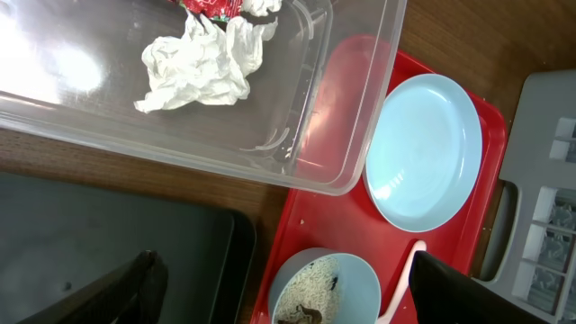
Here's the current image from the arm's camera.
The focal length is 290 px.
Prompt: If a wipe transition reveals the image starting from the left edge, is the gripper revealed before or after the white tissue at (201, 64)?
Response: After.

Prompt: Which side should I shove the white tissue from, left or right, so it slides out of the frame across the closer side edge?
Response: Right.

